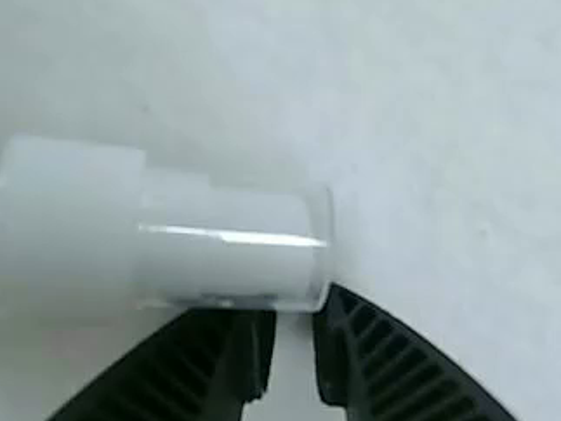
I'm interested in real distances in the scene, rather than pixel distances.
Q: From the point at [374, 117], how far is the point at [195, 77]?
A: about 3.0 centimeters
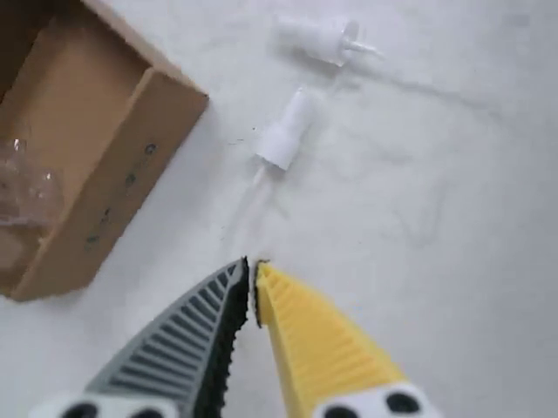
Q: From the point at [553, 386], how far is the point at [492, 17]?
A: about 18.4 centimeters
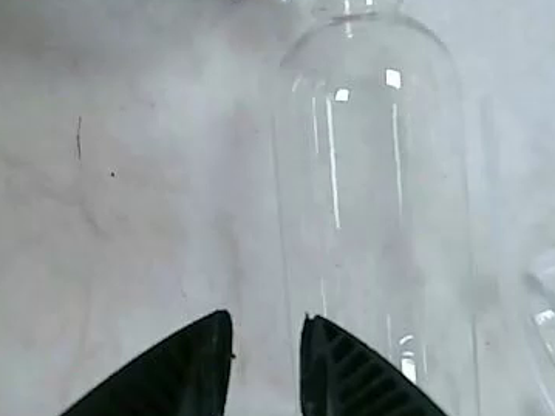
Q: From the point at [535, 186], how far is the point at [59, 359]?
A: about 13.6 centimeters
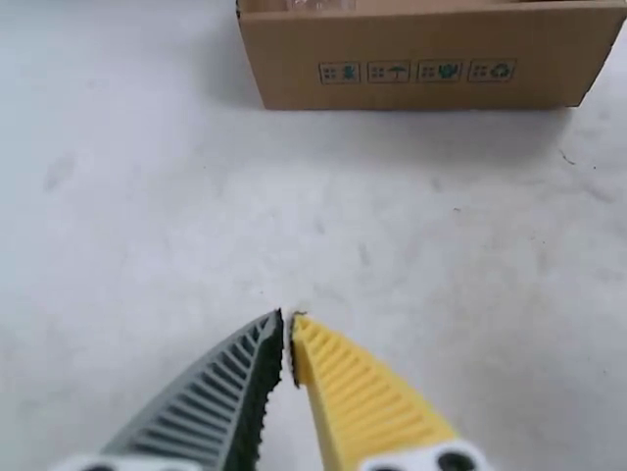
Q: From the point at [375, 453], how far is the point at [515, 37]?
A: about 19.3 centimeters
